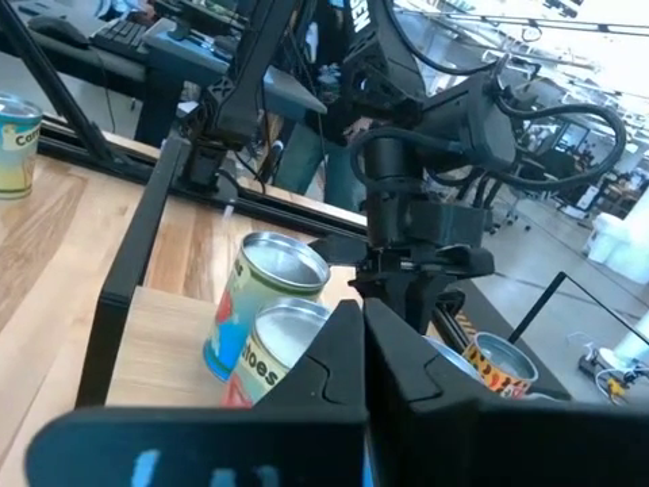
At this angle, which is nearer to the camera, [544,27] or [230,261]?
[230,261]

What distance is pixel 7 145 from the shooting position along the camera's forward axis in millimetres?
456

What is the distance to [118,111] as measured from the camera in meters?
1.034

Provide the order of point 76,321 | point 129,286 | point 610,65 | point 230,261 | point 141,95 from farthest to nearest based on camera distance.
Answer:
1. point 610,65
2. point 141,95
3. point 230,261
4. point 76,321
5. point 129,286

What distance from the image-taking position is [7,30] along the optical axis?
0.541 meters

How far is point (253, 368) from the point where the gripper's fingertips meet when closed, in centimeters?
13.9

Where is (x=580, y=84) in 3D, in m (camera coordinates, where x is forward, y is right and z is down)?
(4.408, 2.547, -1.583)

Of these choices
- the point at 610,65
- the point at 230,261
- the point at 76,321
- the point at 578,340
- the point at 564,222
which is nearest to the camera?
the point at 76,321

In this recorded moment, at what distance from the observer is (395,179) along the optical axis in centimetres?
38.7

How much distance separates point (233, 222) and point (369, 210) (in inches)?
12.71

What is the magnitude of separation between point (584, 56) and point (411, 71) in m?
4.882

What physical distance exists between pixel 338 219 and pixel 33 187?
48.0 cm

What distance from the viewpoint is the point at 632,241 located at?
4214mm

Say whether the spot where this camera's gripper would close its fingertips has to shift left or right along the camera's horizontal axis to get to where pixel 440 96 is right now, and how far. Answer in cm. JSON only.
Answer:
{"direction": "right", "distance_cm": 9.2}

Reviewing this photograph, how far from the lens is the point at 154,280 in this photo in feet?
1.544

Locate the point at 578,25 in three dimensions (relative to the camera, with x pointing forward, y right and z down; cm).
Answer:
(424.8, 243.0, -209.8)

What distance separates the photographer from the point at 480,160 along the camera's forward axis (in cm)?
34.4

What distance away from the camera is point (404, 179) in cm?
38.7

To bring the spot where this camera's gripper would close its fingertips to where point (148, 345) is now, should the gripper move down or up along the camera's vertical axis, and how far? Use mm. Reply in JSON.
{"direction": "down", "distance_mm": 57}

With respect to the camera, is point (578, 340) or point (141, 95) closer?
point (141, 95)

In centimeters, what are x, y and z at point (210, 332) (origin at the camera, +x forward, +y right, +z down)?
(33.4, -8.8, 6.8)

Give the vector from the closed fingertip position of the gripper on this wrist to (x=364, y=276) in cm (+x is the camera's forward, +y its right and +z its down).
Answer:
(26.1, 2.6, 0.9)

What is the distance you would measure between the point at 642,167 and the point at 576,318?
1.922 meters

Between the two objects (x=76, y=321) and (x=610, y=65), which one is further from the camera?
(x=610, y=65)

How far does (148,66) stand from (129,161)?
47.2 cm

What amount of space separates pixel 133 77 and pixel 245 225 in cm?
55.1

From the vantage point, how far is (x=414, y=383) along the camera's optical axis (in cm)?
6.7
